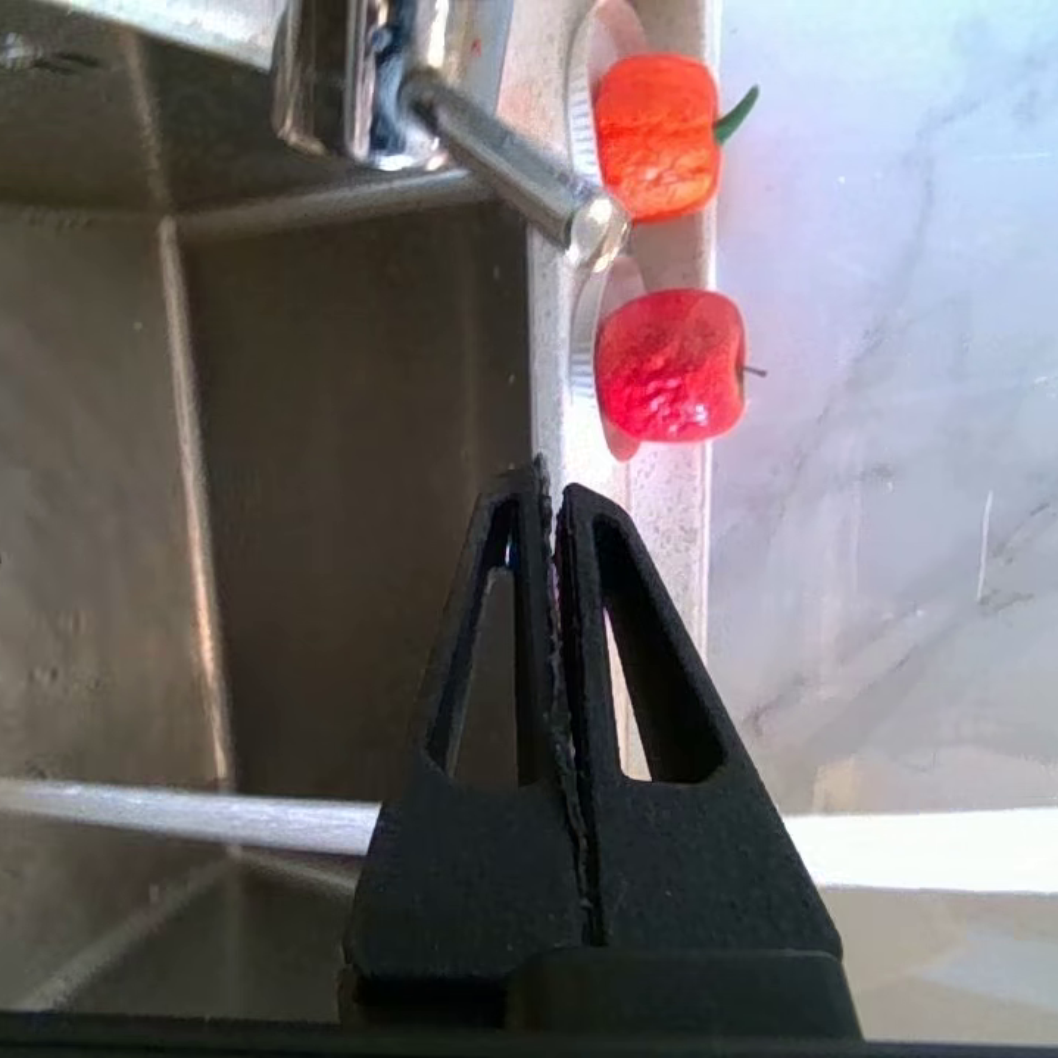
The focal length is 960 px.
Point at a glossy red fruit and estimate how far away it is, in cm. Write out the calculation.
Position in the image: (667, 353)
Edges: (670, 290), (670, 440)
Apparent size = 440 − 290 = 150 px
True size ≈ 7.5 cm
Depth = focal length × true size / apparent size = 960 × 7.5 / 150 = 48.0 cm
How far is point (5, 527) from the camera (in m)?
0.45
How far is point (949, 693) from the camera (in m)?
0.53
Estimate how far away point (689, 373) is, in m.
0.47
